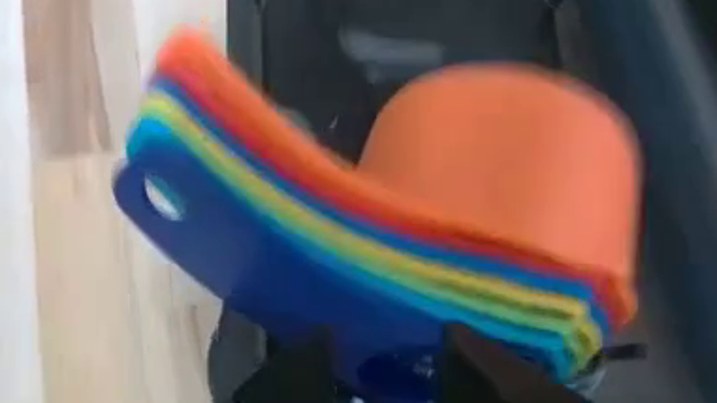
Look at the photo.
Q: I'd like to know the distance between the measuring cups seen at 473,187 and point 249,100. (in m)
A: 0.057 metres.
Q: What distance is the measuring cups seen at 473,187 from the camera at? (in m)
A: 0.150 metres.
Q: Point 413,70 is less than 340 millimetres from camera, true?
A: Yes.
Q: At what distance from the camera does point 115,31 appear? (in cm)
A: 24.5 centimetres.
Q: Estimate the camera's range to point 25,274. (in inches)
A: 8.3 inches.
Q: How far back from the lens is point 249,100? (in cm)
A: 13.0 centimetres.
